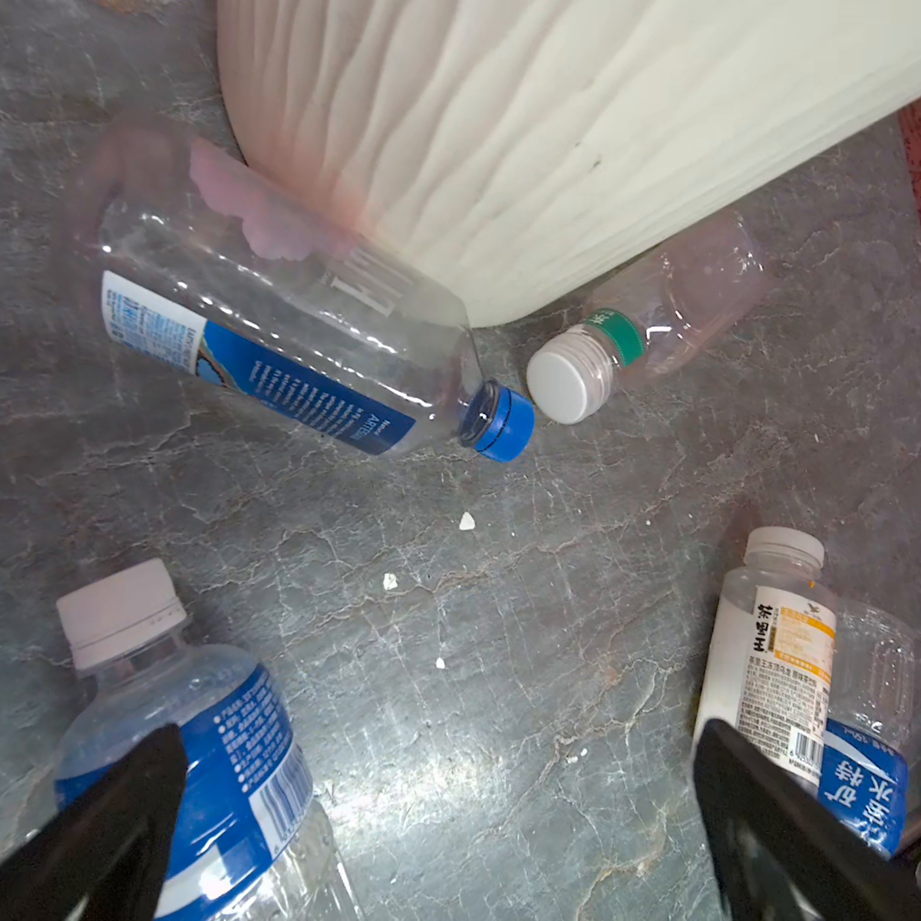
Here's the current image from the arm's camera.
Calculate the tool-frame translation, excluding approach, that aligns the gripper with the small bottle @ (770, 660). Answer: 0.180 m to the right / 0.128 m down.
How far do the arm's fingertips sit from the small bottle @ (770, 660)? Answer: 0.261 m.
